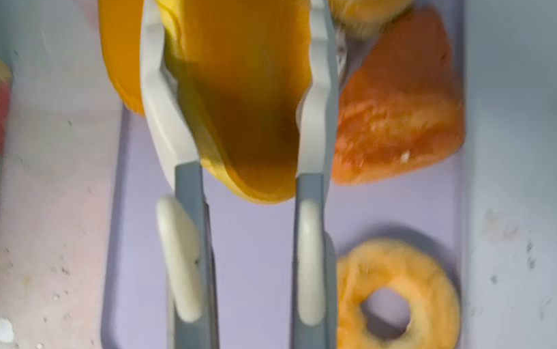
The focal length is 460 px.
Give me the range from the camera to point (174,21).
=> 11.6 cm
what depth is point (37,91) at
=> 37.9 cm
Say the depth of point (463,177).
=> 38.2 cm
